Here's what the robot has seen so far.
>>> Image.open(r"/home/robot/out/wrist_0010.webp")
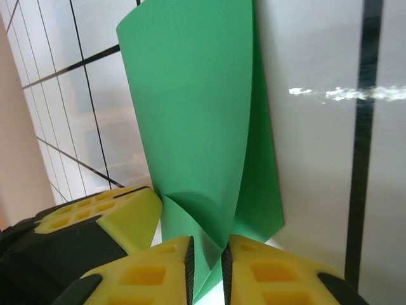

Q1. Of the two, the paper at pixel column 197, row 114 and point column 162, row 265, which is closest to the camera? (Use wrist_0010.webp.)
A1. point column 162, row 265

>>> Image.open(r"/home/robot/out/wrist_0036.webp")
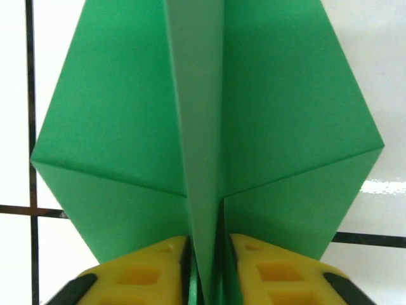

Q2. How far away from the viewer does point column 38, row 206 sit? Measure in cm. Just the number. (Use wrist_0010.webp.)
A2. 57.5

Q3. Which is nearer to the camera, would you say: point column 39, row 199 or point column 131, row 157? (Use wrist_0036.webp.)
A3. point column 131, row 157

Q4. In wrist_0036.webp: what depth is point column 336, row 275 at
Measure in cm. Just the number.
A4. 6.3

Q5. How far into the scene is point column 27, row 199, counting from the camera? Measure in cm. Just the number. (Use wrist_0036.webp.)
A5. 11.3

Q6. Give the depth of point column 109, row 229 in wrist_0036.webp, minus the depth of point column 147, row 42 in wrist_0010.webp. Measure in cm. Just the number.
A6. -3.3

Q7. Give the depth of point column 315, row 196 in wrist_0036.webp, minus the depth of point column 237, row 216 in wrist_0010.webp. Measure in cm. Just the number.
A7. -2.1

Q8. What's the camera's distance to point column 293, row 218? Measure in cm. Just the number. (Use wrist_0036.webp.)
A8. 8.3

